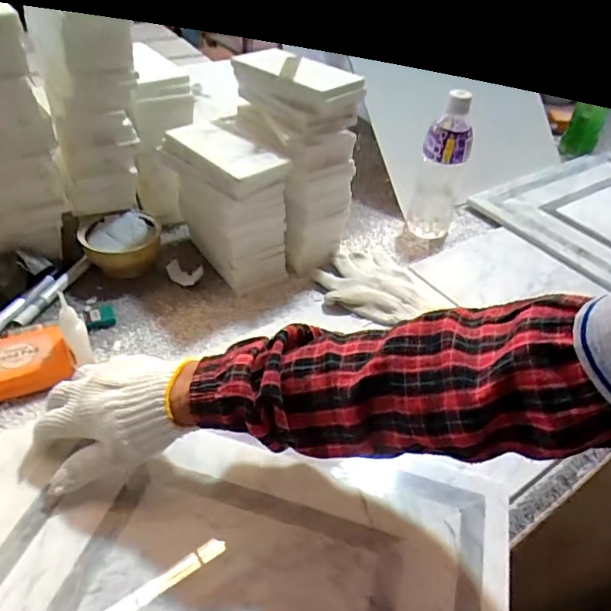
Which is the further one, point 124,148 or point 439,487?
point 124,148

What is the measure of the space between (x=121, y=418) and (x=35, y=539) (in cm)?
11.6

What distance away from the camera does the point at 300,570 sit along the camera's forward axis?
0.404 meters

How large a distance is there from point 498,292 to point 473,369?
1.379 ft

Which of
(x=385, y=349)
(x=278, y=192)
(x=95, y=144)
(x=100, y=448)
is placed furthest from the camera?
(x=95, y=144)

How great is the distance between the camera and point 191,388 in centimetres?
39.3

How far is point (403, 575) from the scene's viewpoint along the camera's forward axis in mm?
408

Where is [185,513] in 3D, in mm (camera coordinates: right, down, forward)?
(-98, 170, 431)

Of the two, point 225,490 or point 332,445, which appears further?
point 225,490

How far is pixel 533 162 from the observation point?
35.38 inches

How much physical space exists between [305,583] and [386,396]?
0.172 m

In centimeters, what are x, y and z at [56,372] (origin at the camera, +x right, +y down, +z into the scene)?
(-25.2, 6.7, 53.2)

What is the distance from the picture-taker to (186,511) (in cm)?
43.2

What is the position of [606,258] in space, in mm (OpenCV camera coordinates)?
(420, -65, 735)

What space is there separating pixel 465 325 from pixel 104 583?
317 millimetres

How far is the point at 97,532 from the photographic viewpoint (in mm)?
414

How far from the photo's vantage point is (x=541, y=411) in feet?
0.920

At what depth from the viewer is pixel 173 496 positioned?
43.9 cm

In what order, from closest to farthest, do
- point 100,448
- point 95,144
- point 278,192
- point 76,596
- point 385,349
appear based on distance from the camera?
point 385,349 < point 76,596 < point 100,448 < point 278,192 < point 95,144

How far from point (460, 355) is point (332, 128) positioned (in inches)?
14.72

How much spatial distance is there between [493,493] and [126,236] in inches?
20.87

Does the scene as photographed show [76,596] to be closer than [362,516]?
Yes

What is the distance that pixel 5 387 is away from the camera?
0.515 meters
